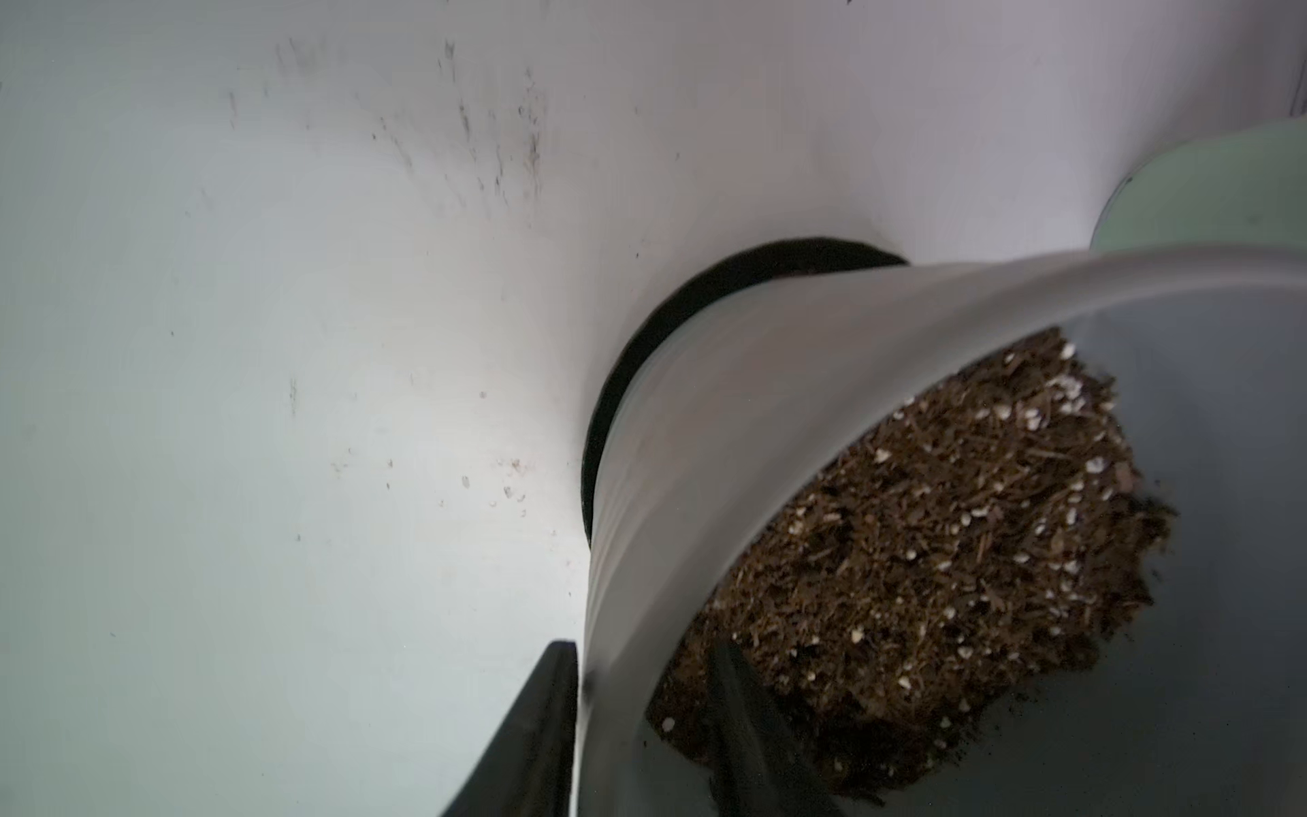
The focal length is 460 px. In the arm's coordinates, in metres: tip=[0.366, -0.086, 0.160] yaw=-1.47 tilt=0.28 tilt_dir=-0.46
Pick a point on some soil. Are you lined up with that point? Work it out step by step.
Soil: at (937, 577)
Going straight down, the gripper lands at: (602, 437)
Gap right in the picture ≈ 0.109 m
Gap up in the picture ≈ -0.021 m
Picture right, in the arm's axes = (cos(yaw), sin(yaw)) = (cos(-1.47), sin(-1.47)) = (0.101, -0.995)
Picture up, in the arm's axes = (-sin(yaw), cos(yaw)) = (0.995, 0.101)
Move = gap right · picture right + gap up · picture up = 0.109 · (0.101, -0.995) + (-0.021) · (0.995, 0.101) = (-0.010, -0.111) m
Target = tip + move = (0.366, -0.086) + (-0.010, -0.111) = (0.356, -0.197) m
Length of the move = √((-0.010)² + (-0.111)²) = 0.111 m
Lined up (within 0.02 m)? 0.111 ≥ 0.02, so no
